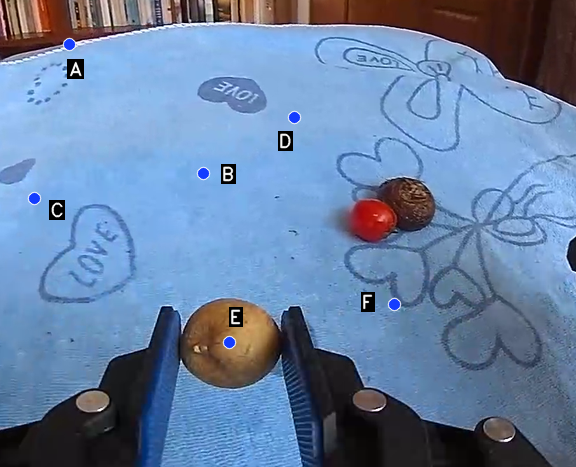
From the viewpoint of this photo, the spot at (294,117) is 0.37 m away.
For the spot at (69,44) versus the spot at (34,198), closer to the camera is the spot at (34,198).
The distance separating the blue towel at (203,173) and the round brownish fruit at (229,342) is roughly 0.21 m.
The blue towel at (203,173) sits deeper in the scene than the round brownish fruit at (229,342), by 0.19 m.
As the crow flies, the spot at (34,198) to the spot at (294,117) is 0.23 m.
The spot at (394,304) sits 0.23 m from the camera.
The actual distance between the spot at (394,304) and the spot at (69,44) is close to 0.48 m.
